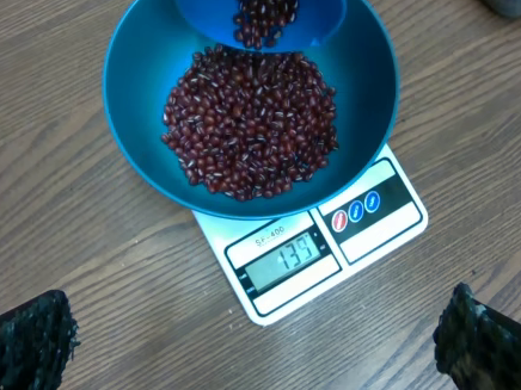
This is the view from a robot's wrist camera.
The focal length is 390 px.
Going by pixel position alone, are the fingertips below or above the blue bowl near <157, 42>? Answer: below
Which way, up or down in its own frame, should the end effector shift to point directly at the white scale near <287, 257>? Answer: down
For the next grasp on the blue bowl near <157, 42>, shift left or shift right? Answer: left
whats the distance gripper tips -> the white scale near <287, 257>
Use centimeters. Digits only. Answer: 18.5
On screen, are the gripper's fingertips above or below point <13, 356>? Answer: above
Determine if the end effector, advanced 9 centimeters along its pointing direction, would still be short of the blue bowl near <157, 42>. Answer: yes
